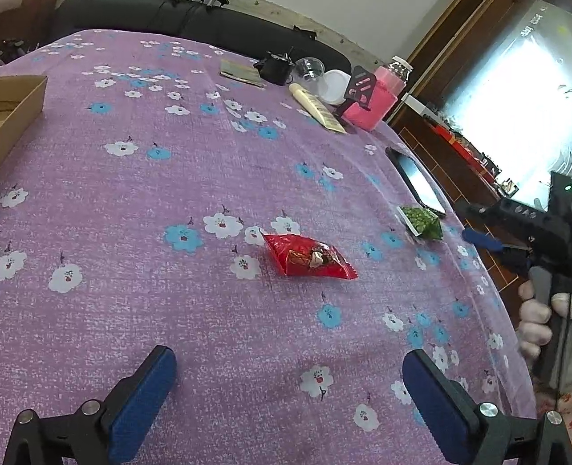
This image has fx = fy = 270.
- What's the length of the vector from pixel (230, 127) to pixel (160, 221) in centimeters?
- Around 16.0 centimeters, point to point.
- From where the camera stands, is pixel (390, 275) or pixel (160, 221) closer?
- The nearer one is pixel (160, 221).
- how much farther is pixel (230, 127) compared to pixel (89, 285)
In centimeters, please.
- Pixel (230, 127) is 16.8 centimeters farther back.
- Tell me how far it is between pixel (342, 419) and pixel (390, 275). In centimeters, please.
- Around 14.2 centimeters, point to point.
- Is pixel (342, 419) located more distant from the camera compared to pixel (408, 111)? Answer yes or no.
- no
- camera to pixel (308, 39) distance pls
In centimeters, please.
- Looks like 128.8 centimeters.
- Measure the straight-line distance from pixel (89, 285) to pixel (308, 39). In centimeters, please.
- ~166.1 centimeters
